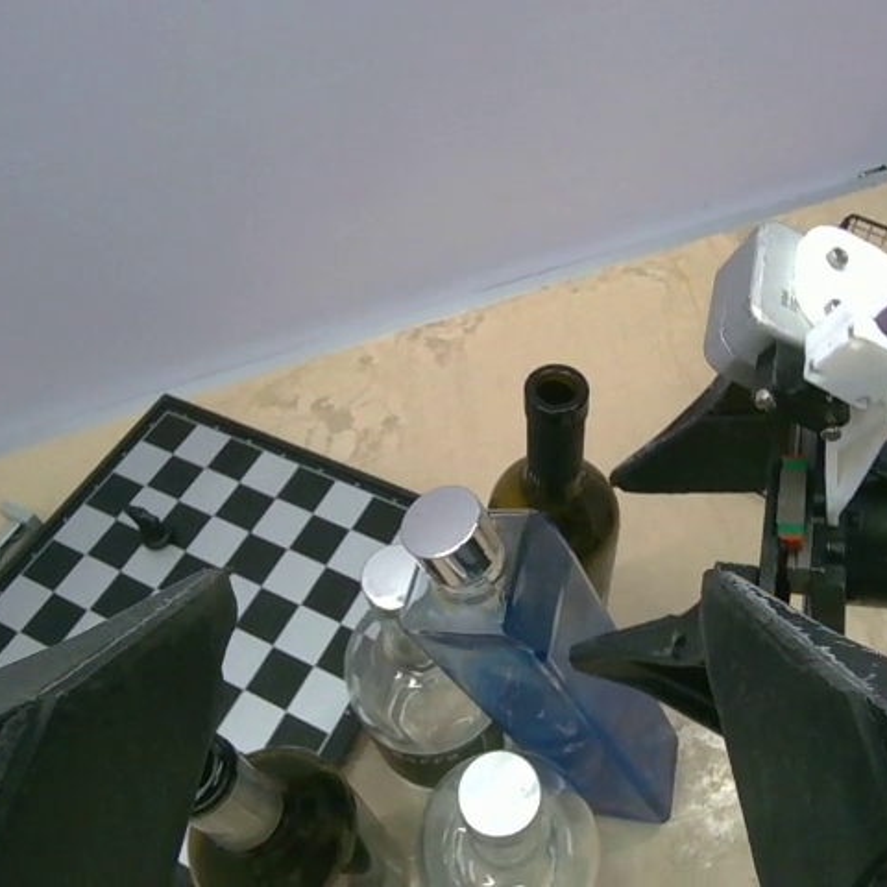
**Question:** What's the left-right separation from the fingertips to the wine bottle near (287,832)?
**Answer:** Left by 8.4 centimetres

**Question:** From where this photo was taken, how far away is the wine bottle near (287,832)?
**Answer:** Approximately 32.5 centimetres

